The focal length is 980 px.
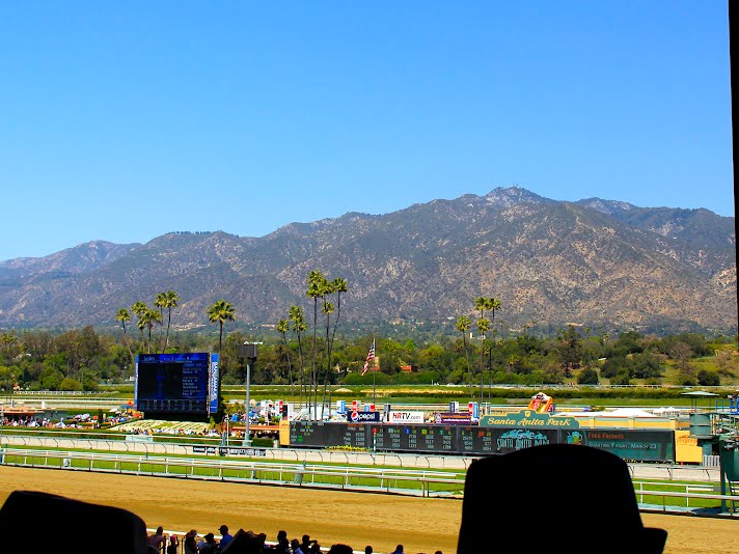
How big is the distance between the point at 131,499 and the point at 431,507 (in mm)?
7417

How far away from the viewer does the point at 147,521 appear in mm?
20628

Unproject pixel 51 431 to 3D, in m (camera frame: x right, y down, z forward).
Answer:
(-14.49, 7.03, 45.47)

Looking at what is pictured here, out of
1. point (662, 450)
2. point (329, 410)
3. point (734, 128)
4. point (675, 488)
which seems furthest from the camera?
point (329, 410)

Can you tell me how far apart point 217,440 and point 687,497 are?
23.3 m

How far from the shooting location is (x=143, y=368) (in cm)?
4167

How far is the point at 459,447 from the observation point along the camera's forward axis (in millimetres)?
31614

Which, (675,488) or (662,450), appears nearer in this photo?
(675,488)

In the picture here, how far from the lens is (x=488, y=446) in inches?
1229

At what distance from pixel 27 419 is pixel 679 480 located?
42.8m

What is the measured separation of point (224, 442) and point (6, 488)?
9.46 meters

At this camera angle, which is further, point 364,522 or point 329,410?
point 329,410

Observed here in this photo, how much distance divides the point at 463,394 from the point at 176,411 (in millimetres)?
38400

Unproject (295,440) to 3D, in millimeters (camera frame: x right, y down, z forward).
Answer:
(-2628, 5820, 34985)

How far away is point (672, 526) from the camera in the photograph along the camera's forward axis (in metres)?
18.8

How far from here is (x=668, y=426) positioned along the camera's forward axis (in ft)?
110

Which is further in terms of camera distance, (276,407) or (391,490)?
(276,407)

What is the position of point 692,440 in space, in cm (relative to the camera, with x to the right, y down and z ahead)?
(945, 478, 2811)

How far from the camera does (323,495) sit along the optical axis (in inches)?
958

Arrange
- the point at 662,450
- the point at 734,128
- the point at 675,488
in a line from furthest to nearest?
the point at 662,450
the point at 675,488
the point at 734,128

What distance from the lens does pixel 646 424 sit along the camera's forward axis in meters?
34.5

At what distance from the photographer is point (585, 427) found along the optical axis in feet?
96.7

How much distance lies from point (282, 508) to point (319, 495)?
229 centimetres
